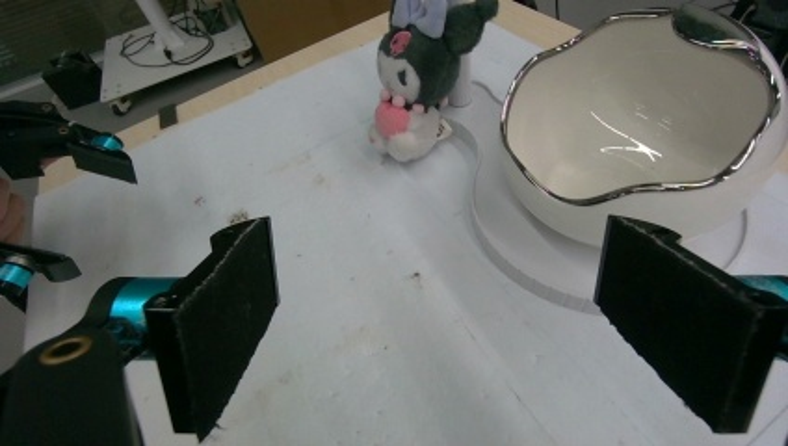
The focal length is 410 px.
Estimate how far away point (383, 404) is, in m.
0.22
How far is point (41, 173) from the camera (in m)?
0.28
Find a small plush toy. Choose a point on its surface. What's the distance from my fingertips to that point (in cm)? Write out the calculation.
Where the fingertips would meet: pixel (425, 246), depth ≈ 11.2 cm
Small plush toy: pixel (435, 28), depth ≈ 26.4 cm
Ahead = object depth - fingertip depth = 26.4 - 11.2 = 15.2 cm
Right of the fingertips ≈ 1.9 cm
Down from the fingertips ≈ -13.3 cm
Distance = √(ahead² + right² + down²) = √(15.2² + 1.9² + (-13.3)²) = 20.3 cm
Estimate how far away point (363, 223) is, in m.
0.30
